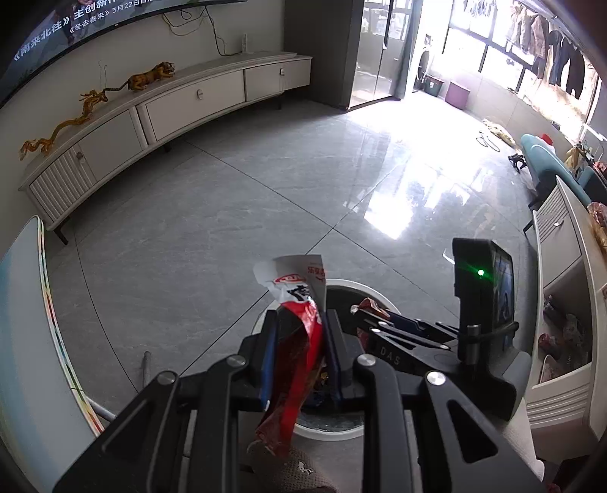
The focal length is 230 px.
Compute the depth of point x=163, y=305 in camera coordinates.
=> 587 millimeters
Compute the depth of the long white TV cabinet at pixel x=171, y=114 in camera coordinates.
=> 824 millimeters
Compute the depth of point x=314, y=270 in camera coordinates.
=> 138 millimeters
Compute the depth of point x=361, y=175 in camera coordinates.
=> 965 millimeters
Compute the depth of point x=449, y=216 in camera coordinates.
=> 872 millimeters
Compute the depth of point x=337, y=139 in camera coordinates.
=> 1140 millimeters
